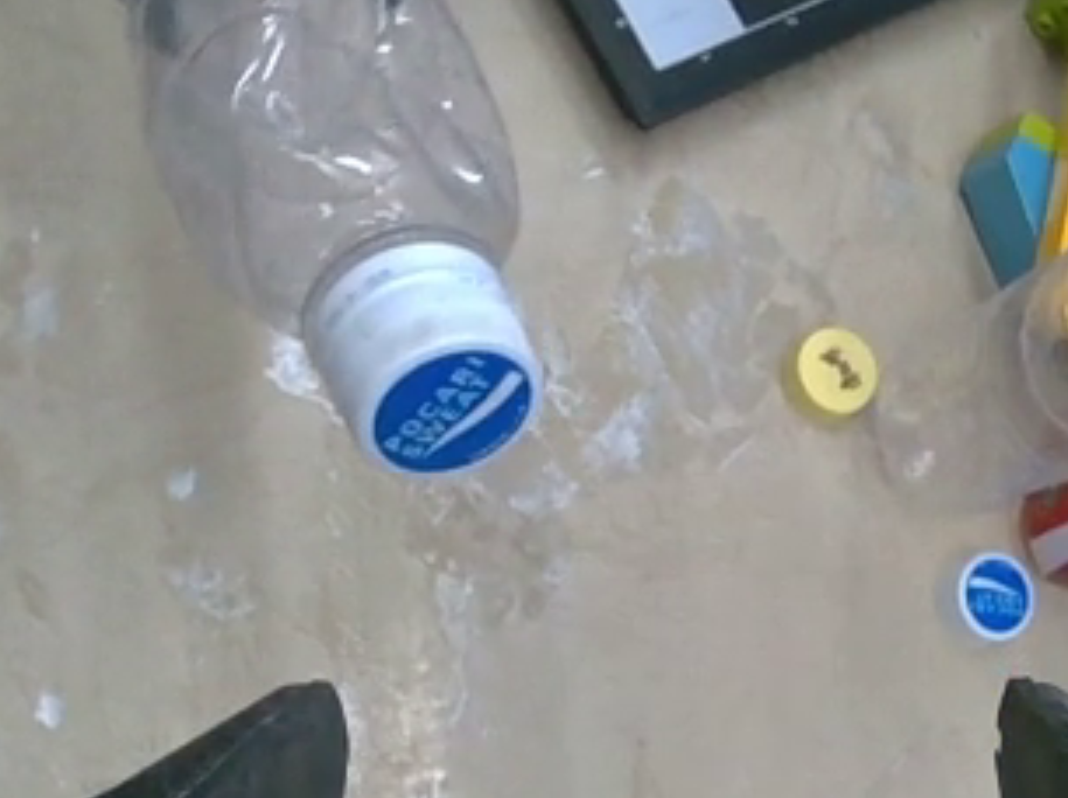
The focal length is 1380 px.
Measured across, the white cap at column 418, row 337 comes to 29 mm.
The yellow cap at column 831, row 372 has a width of 30 mm.
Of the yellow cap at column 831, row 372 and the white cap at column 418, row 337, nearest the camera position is the white cap.
